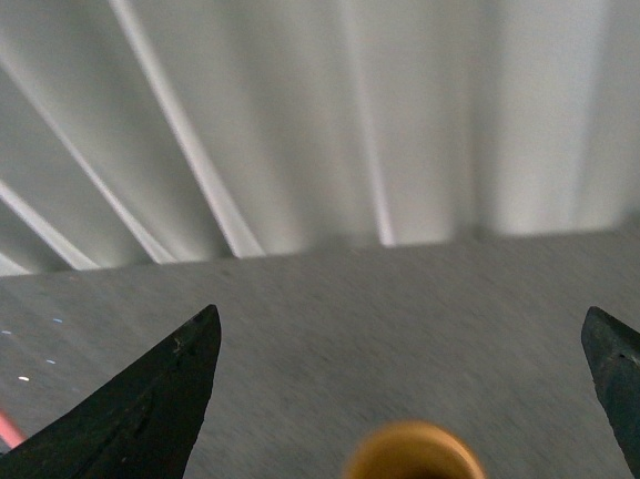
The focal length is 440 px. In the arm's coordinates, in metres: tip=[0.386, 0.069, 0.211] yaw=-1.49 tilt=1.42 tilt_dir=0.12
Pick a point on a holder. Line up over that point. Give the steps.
Holder: pixel (414, 450)
Going straight down, the gripper lands: below the image
Offset right in the image ≈ -0.018 m
Offset up in the image ≈ 0.059 m
Image right, in the arm's axes = (cos(yaw), sin(yaw)) = (cos(-1.49), sin(-1.49)) = (0.081, -0.997)
Image up, in the arm's axes = (-sin(yaw), cos(yaw)) = (0.997, 0.081)
Move = offset right × image right + offset up × image up = -0.018 × (0.081, -0.997) + 0.059 × (0.997, 0.081) = (0.057, 0.023) m
Goal = tip + move = (0.386, 0.069) + (0.057, 0.023) = (0.443, 0.092) m
Length of the move = √(0.057² + 0.023²) = 0.061 m
Lined up before the move (within 0.02 m)? 0.061 ≥ 0.02, so no
